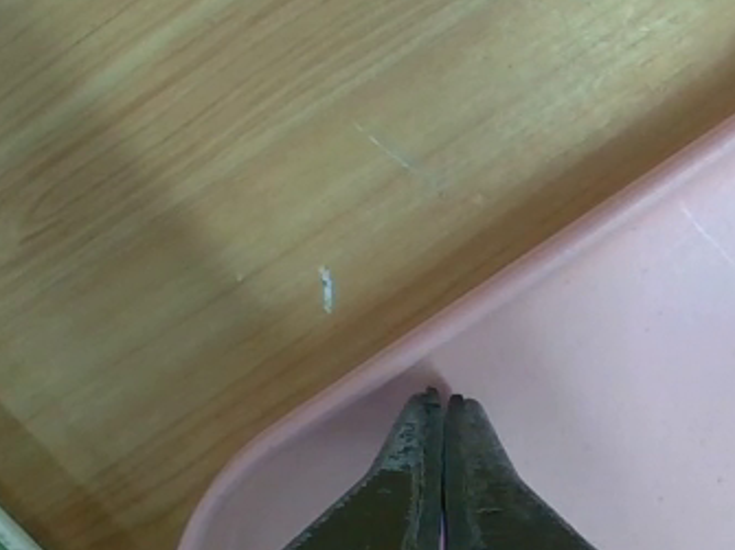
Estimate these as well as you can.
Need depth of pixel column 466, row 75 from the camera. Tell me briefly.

Pixel column 466, row 75 lies at roughly 14.1 centimeters from the camera.

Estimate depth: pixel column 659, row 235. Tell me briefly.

Pixel column 659, row 235 has a depth from the camera of 14.8 centimeters.

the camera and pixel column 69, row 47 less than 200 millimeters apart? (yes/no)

yes

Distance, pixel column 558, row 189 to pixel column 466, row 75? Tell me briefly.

Pixel column 558, row 189 and pixel column 466, row 75 sit about 2.3 centimeters from each other.

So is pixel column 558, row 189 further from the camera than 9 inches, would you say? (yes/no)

no

